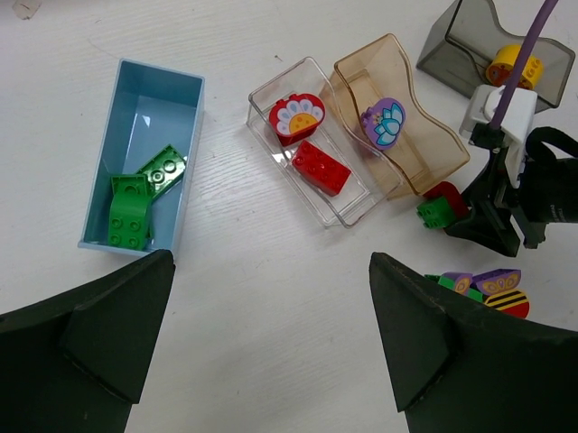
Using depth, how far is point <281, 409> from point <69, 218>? 11.6 inches
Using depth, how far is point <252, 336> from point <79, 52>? 13.8 inches
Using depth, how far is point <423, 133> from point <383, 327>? 13.5 inches
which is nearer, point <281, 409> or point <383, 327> point <383, 327>
